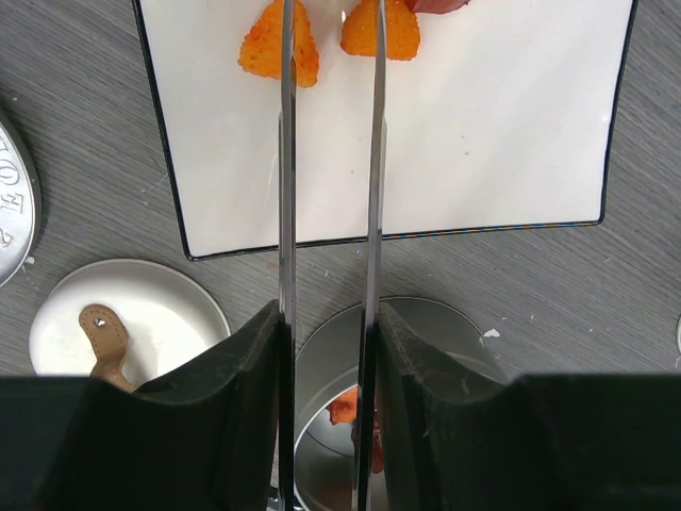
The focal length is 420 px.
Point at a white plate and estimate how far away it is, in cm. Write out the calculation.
Location: (168, 314)
Edge pixels: (125, 375), (137, 259)
Apparent size = sqrt((137 - 125)^2 + (375 - 259)^2) = 117 px
Actual size ≈ 6.2 cm
Distance = focal length * actual size / apparent size = 420 * 6.2 / 117 = 22.3 cm
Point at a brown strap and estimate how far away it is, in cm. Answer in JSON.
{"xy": [102, 327], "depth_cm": 21.7}
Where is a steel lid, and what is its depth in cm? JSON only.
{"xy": [19, 186], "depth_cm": 20.9}
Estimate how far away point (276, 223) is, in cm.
20.9
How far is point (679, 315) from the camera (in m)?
0.275
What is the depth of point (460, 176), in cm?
21.1
